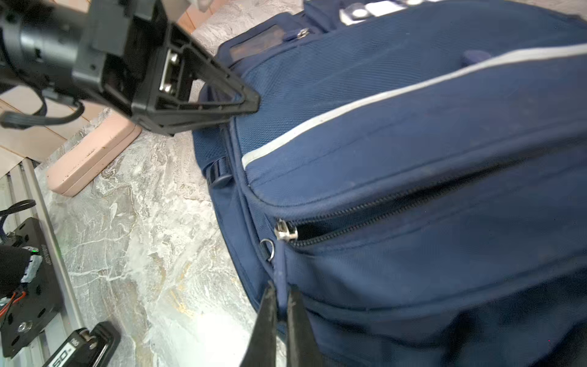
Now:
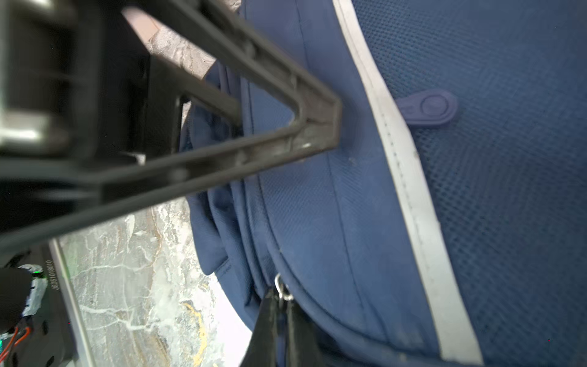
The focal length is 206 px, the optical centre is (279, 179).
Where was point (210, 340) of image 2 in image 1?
[168, 275]
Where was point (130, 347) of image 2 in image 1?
[108, 292]
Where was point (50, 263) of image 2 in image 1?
[45, 247]
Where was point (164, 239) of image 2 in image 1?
[139, 215]
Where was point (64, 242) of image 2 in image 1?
[57, 231]
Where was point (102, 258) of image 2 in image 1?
[89, 237]
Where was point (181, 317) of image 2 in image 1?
[148, 264]
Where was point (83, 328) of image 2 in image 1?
[70, 287]
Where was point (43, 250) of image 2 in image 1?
[39, 238]
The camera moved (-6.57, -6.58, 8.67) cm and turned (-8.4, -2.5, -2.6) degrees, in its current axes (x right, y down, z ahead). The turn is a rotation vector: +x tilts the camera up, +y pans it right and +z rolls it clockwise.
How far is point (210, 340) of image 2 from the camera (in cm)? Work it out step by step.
In image 1: (168, 275)
Lens distortion: small, but non-square pixels can throw off triangulation
Depth: about 17.6 cm
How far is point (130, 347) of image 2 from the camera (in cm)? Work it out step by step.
In image 1: (108, 292)
Lens distortion: small, but non-square pixels can throw off triangulation
Depth: about 19.4 cm
